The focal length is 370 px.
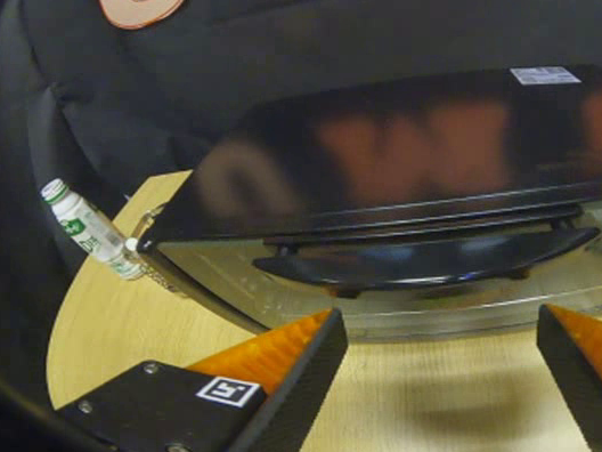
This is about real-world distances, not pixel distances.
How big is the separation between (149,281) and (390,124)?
0.41m

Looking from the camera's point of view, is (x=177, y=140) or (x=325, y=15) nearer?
(x=325, y=15)

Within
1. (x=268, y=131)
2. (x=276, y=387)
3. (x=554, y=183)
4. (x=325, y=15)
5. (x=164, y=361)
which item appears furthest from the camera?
(x=325, y=15)

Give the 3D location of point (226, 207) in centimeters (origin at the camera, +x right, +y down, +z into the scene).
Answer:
(-4.4, -1.1, 21.4)

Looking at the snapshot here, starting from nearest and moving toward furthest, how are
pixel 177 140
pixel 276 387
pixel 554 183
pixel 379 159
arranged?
pixel 276 387, pixel 554 183, pixel 379 159, pixel 177 140

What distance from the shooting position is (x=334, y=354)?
146mm

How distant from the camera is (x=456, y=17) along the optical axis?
1.484 ft

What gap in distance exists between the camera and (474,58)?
49.7 centimetres

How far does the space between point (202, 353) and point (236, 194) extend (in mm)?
238

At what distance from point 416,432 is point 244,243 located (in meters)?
0.21

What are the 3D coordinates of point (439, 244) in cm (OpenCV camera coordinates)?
(5.8, 1.0, 15.0)

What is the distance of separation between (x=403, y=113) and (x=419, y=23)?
0.37m

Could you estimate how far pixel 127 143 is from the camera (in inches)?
30.67

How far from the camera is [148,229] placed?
22.9 cm

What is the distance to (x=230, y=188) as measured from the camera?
0.23 m

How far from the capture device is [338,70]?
1.839 feet

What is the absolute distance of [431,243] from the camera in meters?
0.15

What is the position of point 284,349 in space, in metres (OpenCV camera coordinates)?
(-0.009, 0.049, 0.126)

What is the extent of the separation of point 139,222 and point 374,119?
1.596 feet

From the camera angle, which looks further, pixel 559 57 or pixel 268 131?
pixel 559 57

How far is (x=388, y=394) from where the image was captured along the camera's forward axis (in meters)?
0.27

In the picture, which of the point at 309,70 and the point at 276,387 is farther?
the point at 309,70

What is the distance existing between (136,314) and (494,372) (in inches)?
16.48
